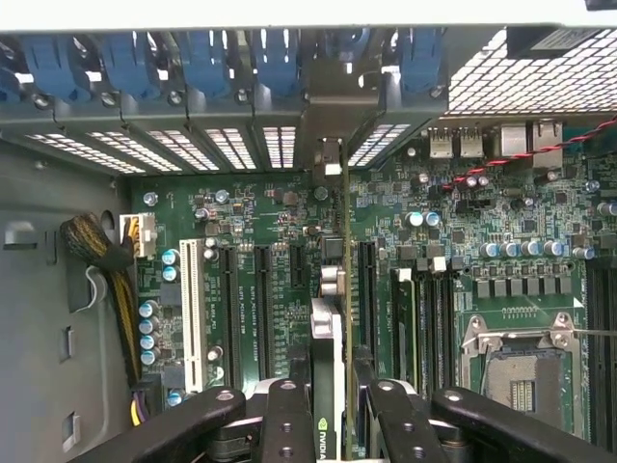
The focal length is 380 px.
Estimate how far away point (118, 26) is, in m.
0.075
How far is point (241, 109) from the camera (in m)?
0.118
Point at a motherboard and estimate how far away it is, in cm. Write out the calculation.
Location: (472, 272)
Edge pixels: (138, 285), (609, 285)
Apparent size = 609 - 138 = 471 px
Physical size ~ 28.7 cm
Depth = focal length * physical size / apparent size = 380 * 28.7 / 471 = 23.2 cm
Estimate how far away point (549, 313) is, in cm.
23.3
